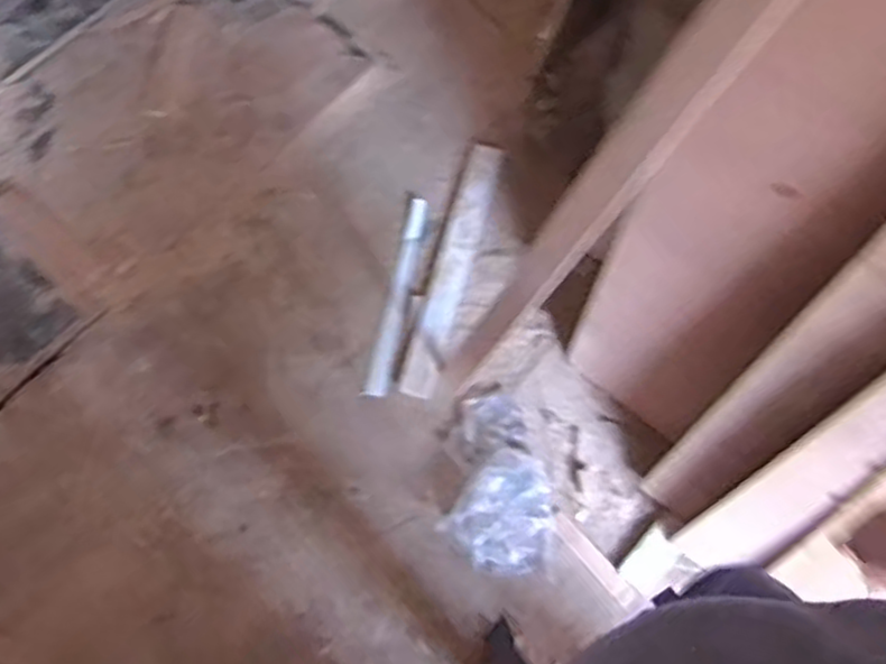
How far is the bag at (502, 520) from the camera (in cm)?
152.5
